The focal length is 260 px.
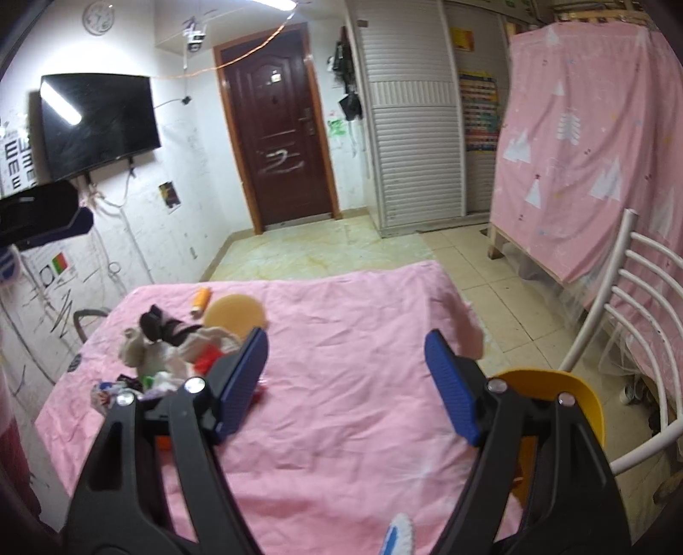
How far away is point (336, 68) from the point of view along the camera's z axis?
1.471 meters

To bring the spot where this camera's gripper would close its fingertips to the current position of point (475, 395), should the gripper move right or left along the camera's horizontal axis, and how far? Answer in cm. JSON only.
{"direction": "right", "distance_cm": 3.9}

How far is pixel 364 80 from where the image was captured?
4.851 ft

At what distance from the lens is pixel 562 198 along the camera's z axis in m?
0.896

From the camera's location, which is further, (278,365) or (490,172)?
(490,172)

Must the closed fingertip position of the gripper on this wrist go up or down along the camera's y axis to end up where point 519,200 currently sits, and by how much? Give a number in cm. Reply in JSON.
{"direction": "up", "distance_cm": 41.7}

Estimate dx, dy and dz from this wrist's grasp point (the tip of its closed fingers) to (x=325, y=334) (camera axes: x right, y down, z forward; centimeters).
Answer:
(-2.2, 3.1, 14.1)

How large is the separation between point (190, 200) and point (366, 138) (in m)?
1.484

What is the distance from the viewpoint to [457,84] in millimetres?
1488

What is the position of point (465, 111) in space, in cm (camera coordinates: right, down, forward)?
(93.8, -124.1, 164.6)

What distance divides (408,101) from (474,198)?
100.3 centimetres

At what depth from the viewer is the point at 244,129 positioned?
2.125 meters

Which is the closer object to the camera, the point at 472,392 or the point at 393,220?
the point at 472,392

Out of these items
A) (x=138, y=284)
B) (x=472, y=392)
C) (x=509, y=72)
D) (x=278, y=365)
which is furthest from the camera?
(x=509, y=72)

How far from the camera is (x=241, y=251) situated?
7.699 feet

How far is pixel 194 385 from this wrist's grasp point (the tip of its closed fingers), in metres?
0.079

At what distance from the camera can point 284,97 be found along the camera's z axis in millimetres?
2019

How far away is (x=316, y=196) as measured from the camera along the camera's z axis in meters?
2.548

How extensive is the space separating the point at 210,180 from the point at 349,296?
251.5cm

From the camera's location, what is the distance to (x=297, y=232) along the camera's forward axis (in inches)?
98.70

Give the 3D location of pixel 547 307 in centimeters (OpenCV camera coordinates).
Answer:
(112.9, 21.5, 114.5)

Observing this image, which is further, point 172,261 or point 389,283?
point 172,261

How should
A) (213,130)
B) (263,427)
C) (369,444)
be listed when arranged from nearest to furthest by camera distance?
(369,444) → (263,427) → (213,130)

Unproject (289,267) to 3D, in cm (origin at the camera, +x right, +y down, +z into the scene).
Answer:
(-42.8, -1.4, 195.7)

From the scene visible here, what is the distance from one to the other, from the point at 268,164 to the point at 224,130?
0.575m
